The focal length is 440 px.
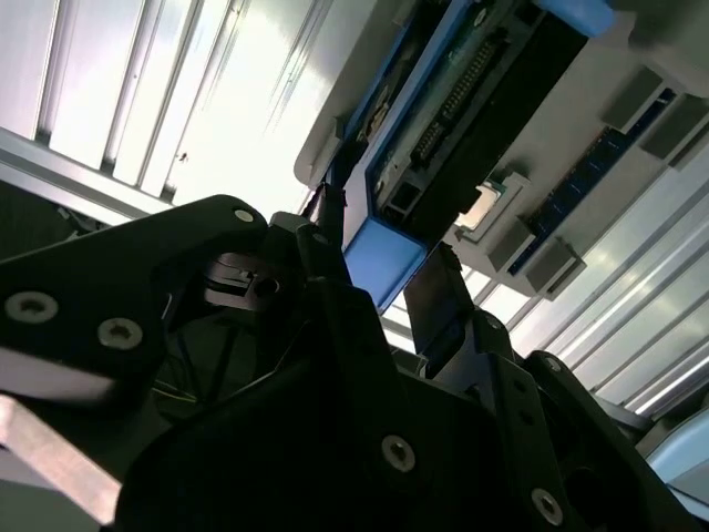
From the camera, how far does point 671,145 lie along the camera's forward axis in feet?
0.833

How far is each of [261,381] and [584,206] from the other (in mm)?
286

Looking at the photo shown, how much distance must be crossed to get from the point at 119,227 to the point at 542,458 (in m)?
0.091

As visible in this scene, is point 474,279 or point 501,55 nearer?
point 501,55

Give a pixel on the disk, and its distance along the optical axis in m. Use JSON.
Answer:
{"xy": [465, 101], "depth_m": 0.117}

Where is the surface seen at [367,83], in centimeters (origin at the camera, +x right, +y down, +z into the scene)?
(0.8, -10.4, 25.5)

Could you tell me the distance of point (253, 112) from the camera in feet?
0.877

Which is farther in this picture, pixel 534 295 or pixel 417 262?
pixel 534 295

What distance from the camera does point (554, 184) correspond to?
288 mm

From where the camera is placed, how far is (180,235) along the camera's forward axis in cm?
9.2

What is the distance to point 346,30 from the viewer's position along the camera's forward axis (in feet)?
0.799

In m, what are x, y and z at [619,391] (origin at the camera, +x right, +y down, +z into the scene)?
(0.249, 0.120, 0.405)

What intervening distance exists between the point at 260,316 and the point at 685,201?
1.065 ft

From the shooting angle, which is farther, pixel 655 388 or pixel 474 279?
pixel 655 388

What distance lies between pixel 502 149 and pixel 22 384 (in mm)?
117

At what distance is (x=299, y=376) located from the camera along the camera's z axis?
0.264 ft

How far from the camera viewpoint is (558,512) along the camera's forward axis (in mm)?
69

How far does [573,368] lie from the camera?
387mm
